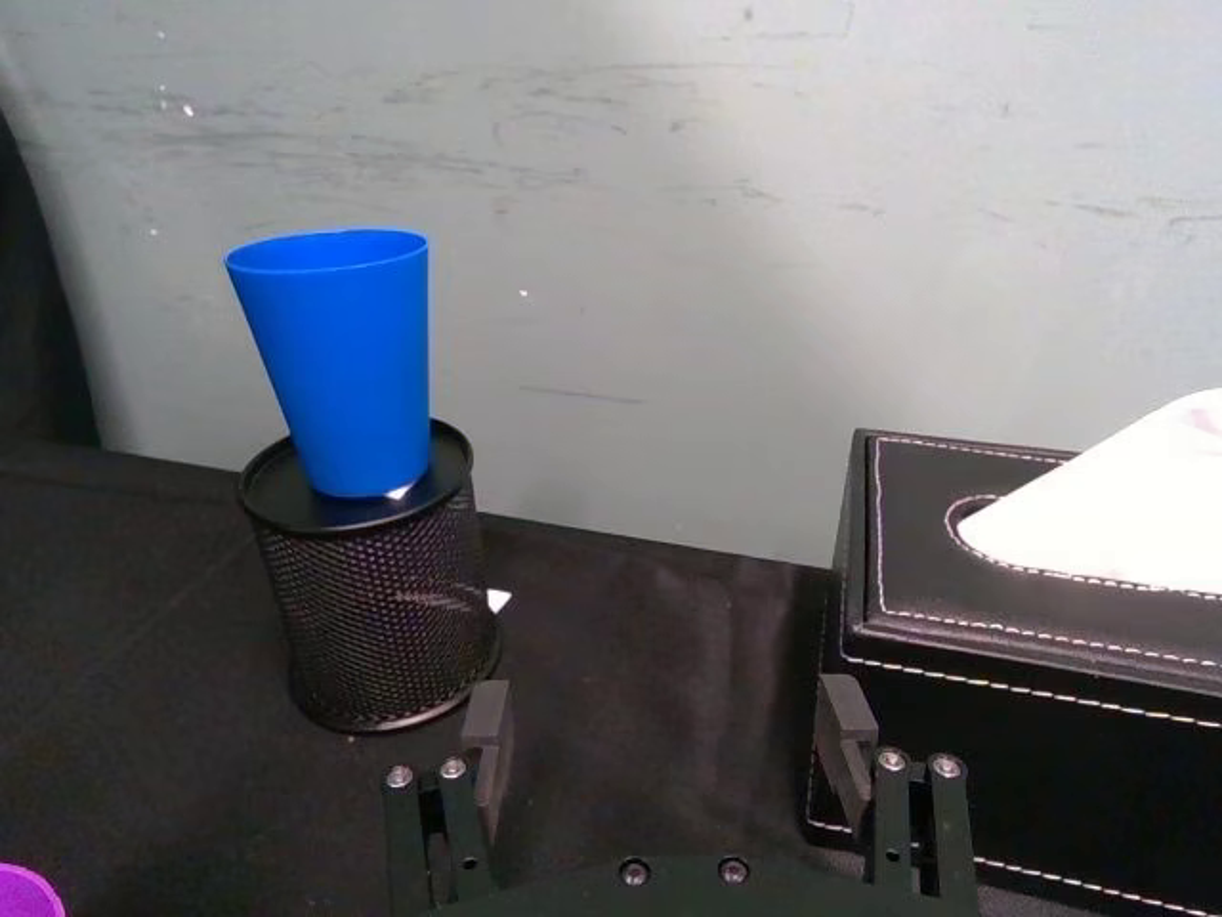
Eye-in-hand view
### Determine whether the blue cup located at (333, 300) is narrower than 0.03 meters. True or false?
False

